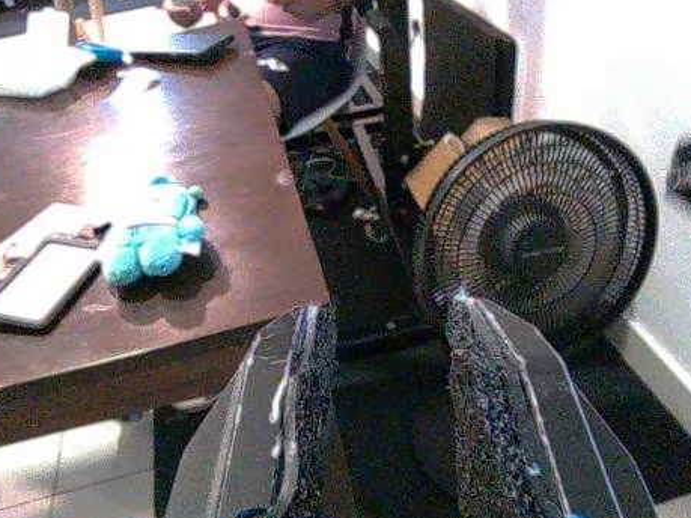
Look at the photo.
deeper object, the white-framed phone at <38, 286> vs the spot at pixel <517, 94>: the spot at pixel <517, 94>
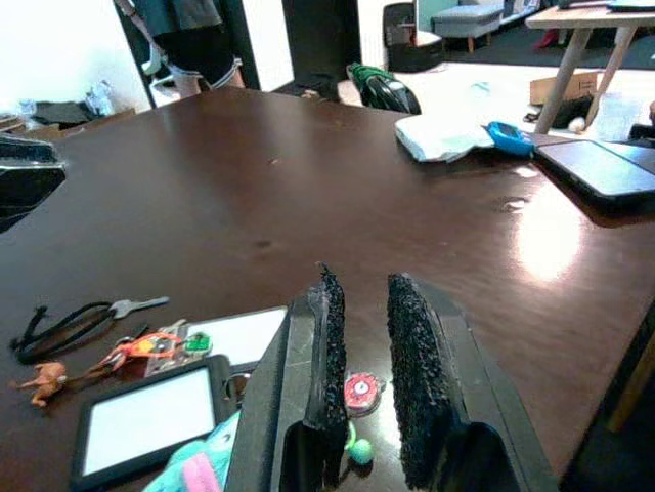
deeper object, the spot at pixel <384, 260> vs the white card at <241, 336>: the spot at pixel <384, 260>
